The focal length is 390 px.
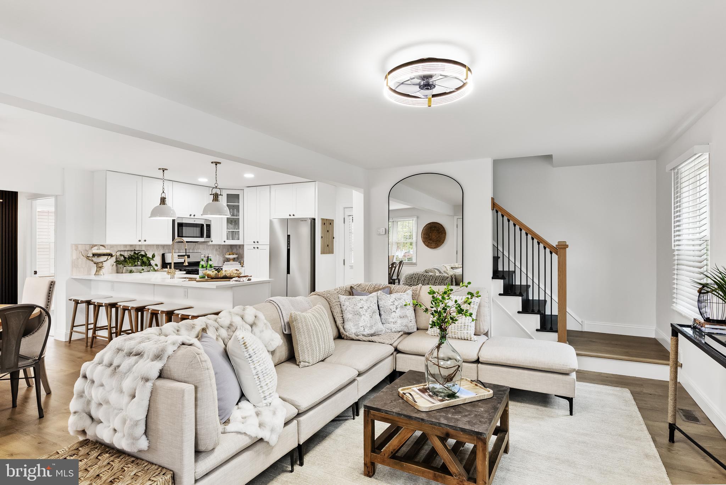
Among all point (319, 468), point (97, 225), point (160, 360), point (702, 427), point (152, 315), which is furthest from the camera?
point (97, 225)

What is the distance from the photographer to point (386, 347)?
141 inches

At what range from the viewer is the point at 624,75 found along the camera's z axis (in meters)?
2.40

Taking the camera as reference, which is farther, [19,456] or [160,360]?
[19,456]

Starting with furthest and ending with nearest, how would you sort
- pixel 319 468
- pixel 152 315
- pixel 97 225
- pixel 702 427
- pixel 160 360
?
pixel 97 225 > pixel 152 315 > pixel 702 427 > pixel 319 468 > pixel 160 360

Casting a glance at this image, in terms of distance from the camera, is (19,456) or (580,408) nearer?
(19,456)

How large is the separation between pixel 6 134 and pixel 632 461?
5810 mm

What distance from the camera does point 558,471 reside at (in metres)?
2.31

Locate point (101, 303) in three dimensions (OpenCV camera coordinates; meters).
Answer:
(-3.45, 0.81, 5.12)

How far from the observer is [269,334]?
2.71 m

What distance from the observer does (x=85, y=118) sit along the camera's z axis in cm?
240

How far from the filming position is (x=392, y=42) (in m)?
2.01

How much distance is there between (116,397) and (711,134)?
436 cm

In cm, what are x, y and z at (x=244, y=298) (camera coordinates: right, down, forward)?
(-147, 69, 480)

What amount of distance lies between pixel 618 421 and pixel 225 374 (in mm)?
2905

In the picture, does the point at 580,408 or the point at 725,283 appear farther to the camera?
the point at 580,408

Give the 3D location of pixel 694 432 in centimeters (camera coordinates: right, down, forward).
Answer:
(242, 138, 283)

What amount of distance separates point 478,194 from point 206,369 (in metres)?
3.89

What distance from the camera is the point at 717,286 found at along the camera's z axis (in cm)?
252

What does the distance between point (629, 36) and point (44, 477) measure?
342 cm

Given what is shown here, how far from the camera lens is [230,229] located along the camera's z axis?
7.49m

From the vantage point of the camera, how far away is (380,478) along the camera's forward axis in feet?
7.41

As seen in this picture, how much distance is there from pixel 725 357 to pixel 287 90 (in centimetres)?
301
